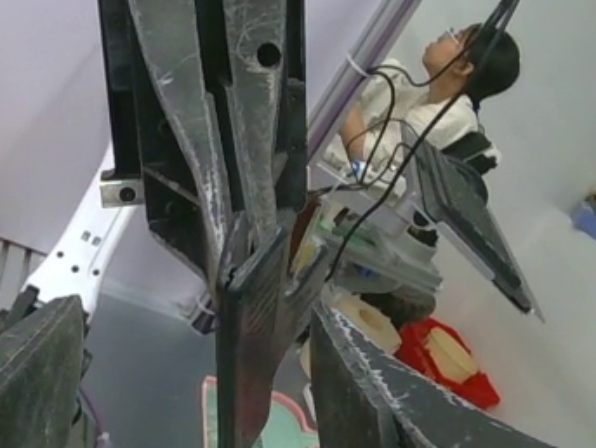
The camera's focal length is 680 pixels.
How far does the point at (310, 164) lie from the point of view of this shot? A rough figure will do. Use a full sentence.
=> Looking through the camera, the point at (310, 164) is about 33 inches away.
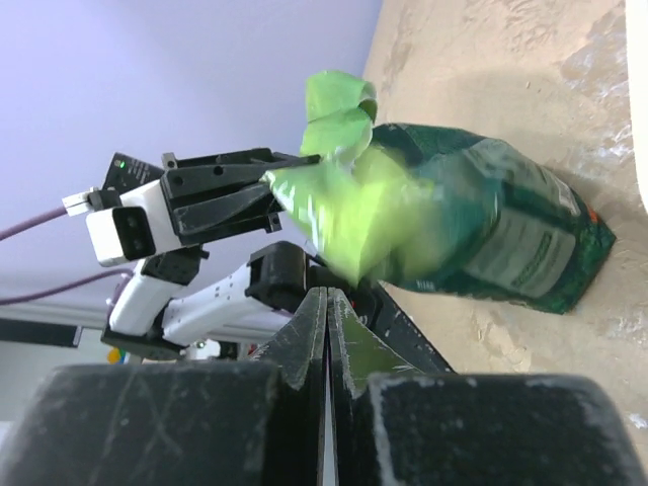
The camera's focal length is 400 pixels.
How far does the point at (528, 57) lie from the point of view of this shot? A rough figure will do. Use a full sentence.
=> Looking through the camera, the point at (528, 57) is about 13 inches away.
